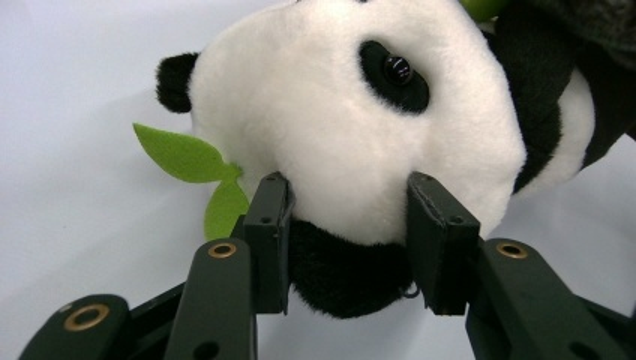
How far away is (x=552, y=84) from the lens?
135mm

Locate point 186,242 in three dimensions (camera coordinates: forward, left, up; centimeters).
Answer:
(15.0, 6.1, -2.9)

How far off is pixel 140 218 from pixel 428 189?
12.8 centimetres

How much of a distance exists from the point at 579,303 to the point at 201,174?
12.6 centimetres

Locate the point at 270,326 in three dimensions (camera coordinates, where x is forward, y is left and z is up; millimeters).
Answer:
(143, 21, -64)

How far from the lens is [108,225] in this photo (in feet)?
0.466

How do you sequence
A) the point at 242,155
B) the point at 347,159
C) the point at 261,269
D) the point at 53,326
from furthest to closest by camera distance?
the point at 242,155, the point at 347,159, the point at 261,269, the point at 53,326

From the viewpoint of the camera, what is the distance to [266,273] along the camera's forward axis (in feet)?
0.249

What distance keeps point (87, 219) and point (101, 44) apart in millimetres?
120

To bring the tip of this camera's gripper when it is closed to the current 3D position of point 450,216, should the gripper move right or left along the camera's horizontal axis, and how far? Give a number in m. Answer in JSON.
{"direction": "right", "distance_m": 0.020}

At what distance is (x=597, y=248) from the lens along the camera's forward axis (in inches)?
10.46

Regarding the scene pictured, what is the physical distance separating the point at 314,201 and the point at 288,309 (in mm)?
63

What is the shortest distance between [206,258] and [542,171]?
15.6 cm

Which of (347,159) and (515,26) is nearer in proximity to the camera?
(347,159)

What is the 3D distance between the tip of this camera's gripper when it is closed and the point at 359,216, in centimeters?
0.8

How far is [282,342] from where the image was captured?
0.141 m

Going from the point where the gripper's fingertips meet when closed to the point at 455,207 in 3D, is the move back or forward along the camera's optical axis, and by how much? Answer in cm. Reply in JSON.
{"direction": "back", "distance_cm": 3.7}

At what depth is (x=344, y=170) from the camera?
0.113m

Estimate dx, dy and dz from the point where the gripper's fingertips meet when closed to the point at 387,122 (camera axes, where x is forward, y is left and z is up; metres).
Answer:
(0.002, -0.015, 0.028)

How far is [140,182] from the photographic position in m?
0.158

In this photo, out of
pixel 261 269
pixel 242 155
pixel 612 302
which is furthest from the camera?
pixel 612 302

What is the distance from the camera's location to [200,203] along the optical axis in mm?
163

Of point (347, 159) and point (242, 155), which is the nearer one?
point (347, 159)

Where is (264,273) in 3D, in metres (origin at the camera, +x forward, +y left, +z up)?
(0.076, 0.012, -0.022)

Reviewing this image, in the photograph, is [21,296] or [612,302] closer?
[21,296]

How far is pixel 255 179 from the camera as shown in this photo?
0.136 metres

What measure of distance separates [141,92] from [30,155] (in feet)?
0.210
